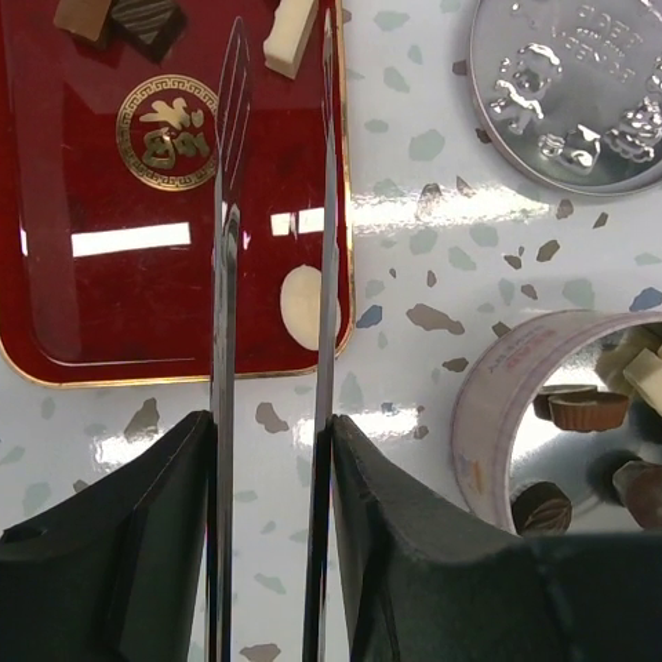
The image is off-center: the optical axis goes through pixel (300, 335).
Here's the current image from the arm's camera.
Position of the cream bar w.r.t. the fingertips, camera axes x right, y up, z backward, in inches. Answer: (0.2, 6.2, -3.6)
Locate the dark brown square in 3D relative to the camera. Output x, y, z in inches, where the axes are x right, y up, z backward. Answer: (-2.7, 5.6, -9.5)
